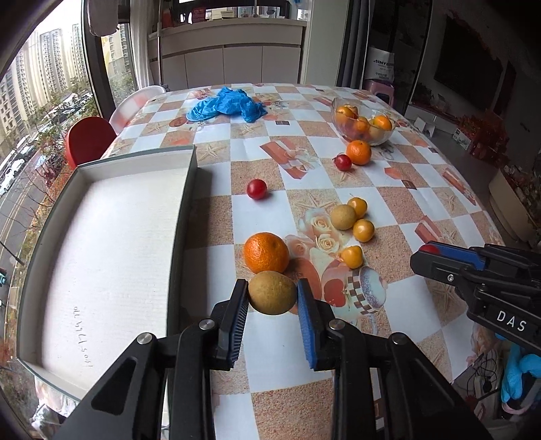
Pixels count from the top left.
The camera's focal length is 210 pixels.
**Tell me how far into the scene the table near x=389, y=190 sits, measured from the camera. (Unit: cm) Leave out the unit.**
25.4

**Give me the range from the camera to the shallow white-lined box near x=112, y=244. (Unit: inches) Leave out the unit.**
6.9

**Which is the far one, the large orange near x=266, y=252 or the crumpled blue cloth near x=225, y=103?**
crumpled blue cloth

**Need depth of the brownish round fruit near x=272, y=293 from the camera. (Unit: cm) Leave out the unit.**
10.4

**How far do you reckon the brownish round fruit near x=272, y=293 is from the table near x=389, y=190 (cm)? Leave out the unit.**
23.8

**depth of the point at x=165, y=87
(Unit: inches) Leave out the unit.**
40.1

